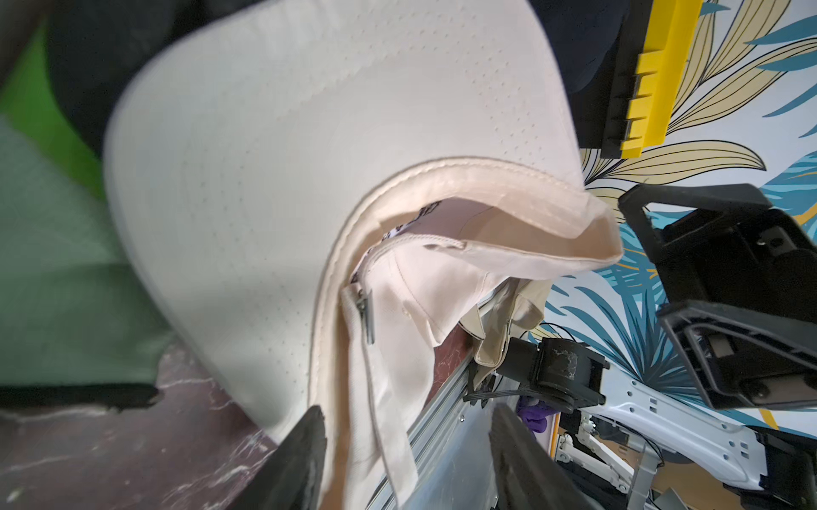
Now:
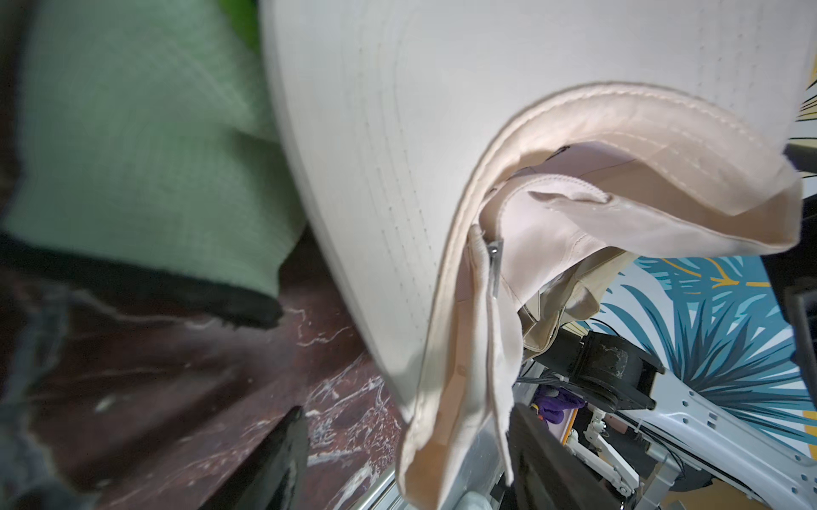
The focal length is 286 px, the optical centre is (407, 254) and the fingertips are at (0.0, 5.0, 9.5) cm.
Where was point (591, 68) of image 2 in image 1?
[420, 150]
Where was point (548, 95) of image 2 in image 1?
[392, 175]
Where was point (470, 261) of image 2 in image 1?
[342, 317]
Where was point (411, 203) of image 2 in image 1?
[270, 282]
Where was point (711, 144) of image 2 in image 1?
[532, 191]
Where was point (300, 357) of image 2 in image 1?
[215, 420]
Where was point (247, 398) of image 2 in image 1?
[162, 467]
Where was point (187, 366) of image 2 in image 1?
[95, 449]
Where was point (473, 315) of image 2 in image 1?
[348, 363]
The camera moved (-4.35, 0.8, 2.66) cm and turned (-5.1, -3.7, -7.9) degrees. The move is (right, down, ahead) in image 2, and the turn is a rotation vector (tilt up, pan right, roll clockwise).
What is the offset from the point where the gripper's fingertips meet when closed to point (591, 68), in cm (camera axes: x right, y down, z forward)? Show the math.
In image 1: (420, 150)
Lens distortion: small
Without the rotation = (420, 150) rotated by (5.1, 3.7, 7.9) degrees = (456, 124)
Disparity in x = 456 - 591 = -135 px
Pixels from centre = 456 - 407 = 49 px
Depth = (focal length × move right - pixels from centre × move ahead) / disparity = (286 × (-4.35) - 49 × 2.66) / (-135) = (-1244.1 - 130.34) / (-135) = -1374.44 / (-135) = 10.2 cm
Right of the camera ≈ 6.6 cm
Down from the camera ≈ -6.3 cm
Offset = (right, down, depth) - fingertips = (6.6, -6.3, 10.2) - (0.0, 5.0, 9.5) = (6.6, -11.3, 0.7) cm
Between the fingers? no
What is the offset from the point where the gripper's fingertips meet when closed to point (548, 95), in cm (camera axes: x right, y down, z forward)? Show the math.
In image 1: (392, 175)
Lens distortion: small
Without the rotation = (392, 175) rotated by (5.1, 3.7, 7.9) degrees = (423, 147)
Disparity in x = 423 - 548 = -125 px
Pixels from centre = 423 - 407 = 16 px
Depth = (focal length × move right - pixels from centre × move ahead) / disparity = (286 × (-4.35) - 16 × 2.66) / (-125) = (-1244.1 - 42.56) / (-125) = -1286.66 / (-125) = 10.3 cm
Right of the camera ≈ 5.0 cm
Down from the camera ≈ -5.4 cm
Offset = (right, down, depth) - fingertips = (5.0, -5.4, 10.3) - (0.0, 5.0, 9.5) = (5.0, -10.4, 0.8) cm
Between the fingers? no
